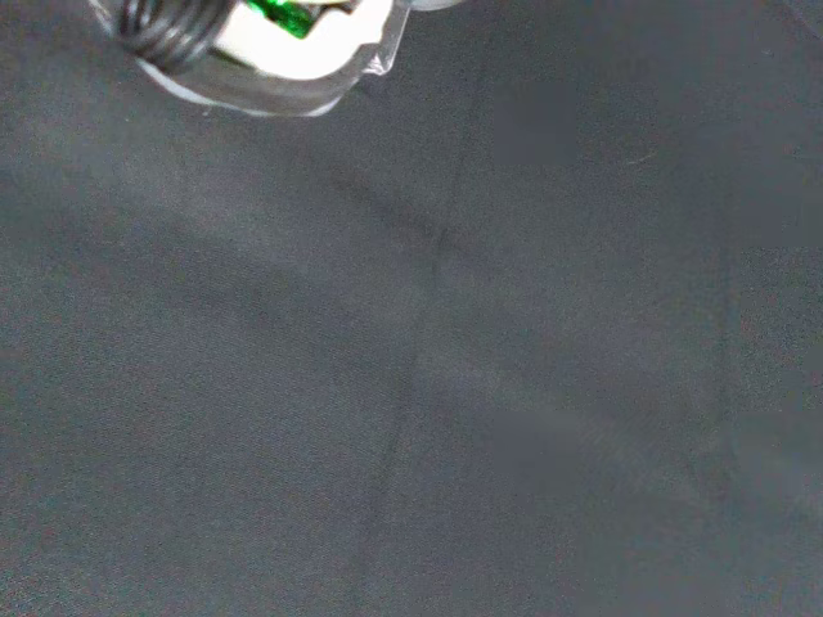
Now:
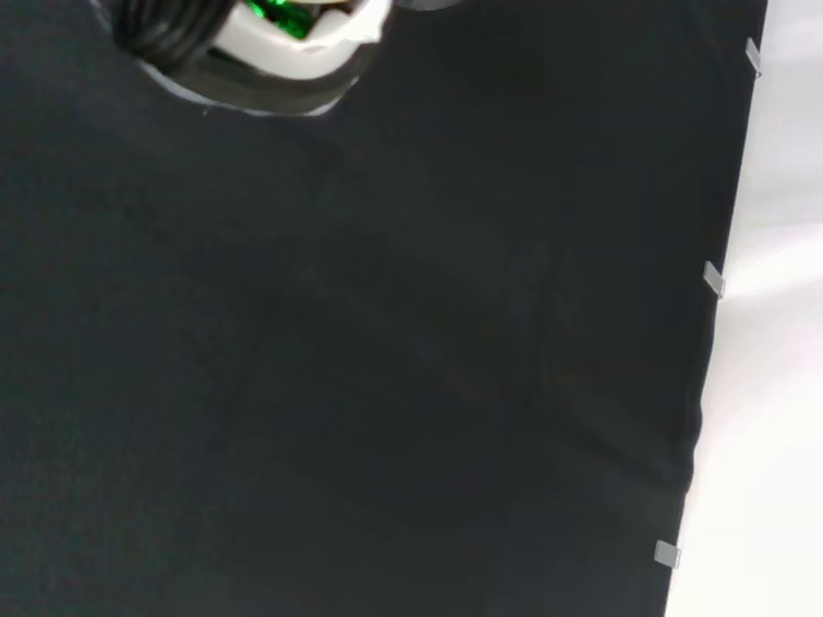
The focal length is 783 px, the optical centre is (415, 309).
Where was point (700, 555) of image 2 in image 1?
out of view
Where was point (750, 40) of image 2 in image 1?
out of view
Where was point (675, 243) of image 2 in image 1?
out of view
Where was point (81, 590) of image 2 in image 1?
out of view
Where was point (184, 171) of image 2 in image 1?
[296, 267]
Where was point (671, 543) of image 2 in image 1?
out of view
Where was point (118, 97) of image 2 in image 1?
[224, 204]
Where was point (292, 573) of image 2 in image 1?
out of view
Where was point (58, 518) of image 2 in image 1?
out of view
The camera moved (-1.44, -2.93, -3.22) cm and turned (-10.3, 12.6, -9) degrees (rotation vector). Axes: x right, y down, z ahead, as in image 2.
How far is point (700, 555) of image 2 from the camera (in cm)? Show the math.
In image 1: out of view, so can't triangulate
Depth ≈ 68.7 cm
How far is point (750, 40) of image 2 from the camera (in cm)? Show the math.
In image 1: out of view, so can't triangulate
Depth ≈ 82.1 cm
